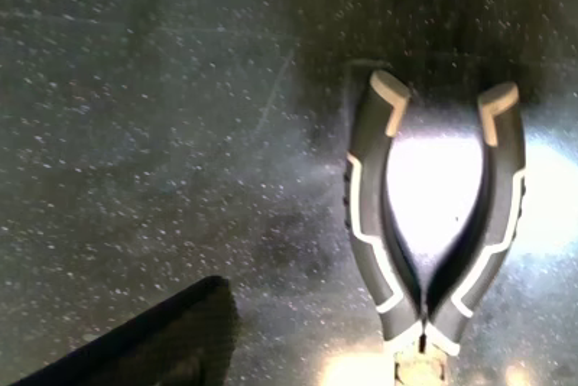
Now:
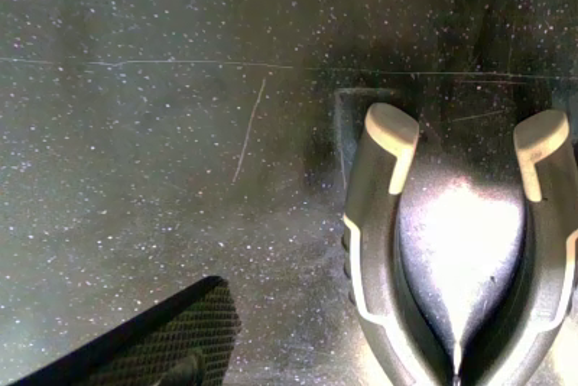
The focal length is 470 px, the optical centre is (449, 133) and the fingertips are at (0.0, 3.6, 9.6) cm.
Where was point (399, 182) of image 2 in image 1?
[394, 127]
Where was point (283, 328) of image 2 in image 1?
[283, 258]
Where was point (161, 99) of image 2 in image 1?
[207, 59]
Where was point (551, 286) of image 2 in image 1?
[501, 214]
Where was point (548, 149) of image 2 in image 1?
[503, 106]
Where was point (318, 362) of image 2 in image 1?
[310, 289]
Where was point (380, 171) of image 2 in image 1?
[380, 117]
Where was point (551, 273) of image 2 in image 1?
[501, 204]
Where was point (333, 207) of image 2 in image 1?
[336, 154]
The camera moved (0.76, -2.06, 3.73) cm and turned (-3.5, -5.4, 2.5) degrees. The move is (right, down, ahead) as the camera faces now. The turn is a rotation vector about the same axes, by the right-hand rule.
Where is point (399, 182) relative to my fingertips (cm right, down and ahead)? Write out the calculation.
Match in image 1: (394, 127)
Lens distortion: small
Without the rotation = (394, 127) rotated by (3.5, 5.4, -2.5) degrees = (438, 100)
Disparity in y = 100 - 182 = -82 px
Pixels from centre = 100 - 133 = -33 px
Depth = (focal length * move down - pixels from centre * move ahead) / disparity = (470 * (-2.06) - (-33) * 3.73) / (-82) = (-968.2 - (-123.09)) / (-82) = -845.11 / (-82) = 10.3 cm
Right of the camera = (x - centre x) * depth / focal length = (399 - 449) * 10.3 / 470 = -1.1 cm
Down from the camera = (y - centre y) * depth / focal length = (182 - 133) * 10.3 / 470 = 1.1 cm
From the fingertips = (right, down, depth) - fingertips = (-1.1, 1.1, 10.3) - (0.0, 3.6, 9.6) = (-1.1, -2.5, 0.7) cm
Between the fingers? no
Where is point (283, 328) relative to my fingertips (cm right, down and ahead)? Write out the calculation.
Match in image 1: (283, 258)
Lens distortion: small
Without the rotation = (283, 258) rotated by (3.5, 5.4, -2.5) degrees = (338, 231)
Disparity in y = 231 - 328 = -97 px
Pixels from centre = 231 - 133 = 98 px
Depth = (focal length * move down - pixels from centre * move ahead) / disparity = (470 * (-2.06) - 98 * 3.73) / (-97) = (-968.2 - 365.54) / (-97) = -1333.74 / (-97) = 13.7 cm
Right of the camera = (x - centre x) * depth / focal length = (283 - 449) * 13.7 / 470 = -4.8 cm
Down from the camera = (y - centre y) * depth / focal length = (328 - 133) * 13.7 / 470 = 5.7 cm
From the fingertips = (right, down, depth) - fingertips = (-4.8, 5.7, 13.7) - (0.0, 3.6, 9.6) = (-4.8, 2.1, 4.1) cm
Between the fingers? no
